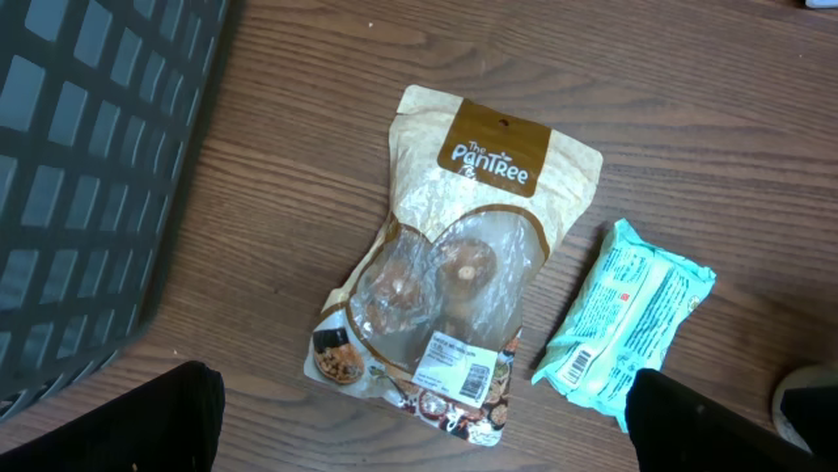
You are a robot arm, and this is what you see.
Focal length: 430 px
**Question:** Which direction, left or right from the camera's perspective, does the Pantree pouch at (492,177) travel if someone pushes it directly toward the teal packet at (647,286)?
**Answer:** Right

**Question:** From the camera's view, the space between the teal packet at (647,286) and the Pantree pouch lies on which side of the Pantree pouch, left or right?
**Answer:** Right

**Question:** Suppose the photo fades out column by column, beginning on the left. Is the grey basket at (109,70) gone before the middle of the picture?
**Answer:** Yes

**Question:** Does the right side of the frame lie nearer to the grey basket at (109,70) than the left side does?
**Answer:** No

